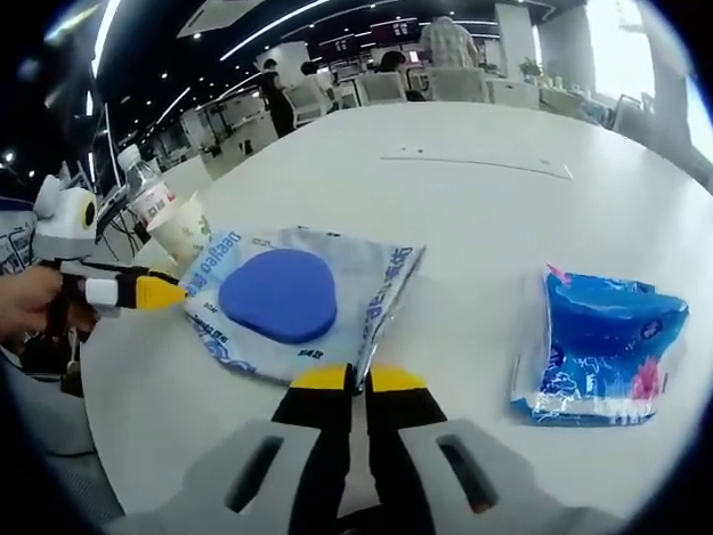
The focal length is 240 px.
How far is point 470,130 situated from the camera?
38.0 centimetres

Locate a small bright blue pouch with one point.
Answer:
(598, 347)

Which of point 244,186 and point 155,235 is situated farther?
point 244,186

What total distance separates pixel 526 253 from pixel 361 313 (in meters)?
0.14

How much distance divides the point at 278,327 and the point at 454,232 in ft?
0.52

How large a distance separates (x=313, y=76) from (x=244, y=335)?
2891mm

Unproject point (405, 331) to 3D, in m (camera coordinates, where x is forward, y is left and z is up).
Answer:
(0.141, -0.030, -0.039)

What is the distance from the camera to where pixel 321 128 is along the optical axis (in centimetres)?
63.5

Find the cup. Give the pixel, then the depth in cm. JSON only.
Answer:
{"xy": [188, 225], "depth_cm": 20.0}

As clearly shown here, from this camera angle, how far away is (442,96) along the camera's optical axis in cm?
142.8

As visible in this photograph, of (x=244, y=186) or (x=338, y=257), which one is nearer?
(x=338, y=257)

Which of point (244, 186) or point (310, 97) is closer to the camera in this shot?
point (244, 186)

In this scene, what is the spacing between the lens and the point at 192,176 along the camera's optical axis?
1.50 meters

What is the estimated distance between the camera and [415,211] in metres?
0.22

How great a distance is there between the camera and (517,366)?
0.340 feet

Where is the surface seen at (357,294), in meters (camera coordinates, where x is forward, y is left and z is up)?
(0.159, -0.001, -0.018)

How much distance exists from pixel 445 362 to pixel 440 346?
0.01m

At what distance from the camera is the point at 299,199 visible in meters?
0.30

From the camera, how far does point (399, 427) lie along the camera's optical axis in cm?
6.4
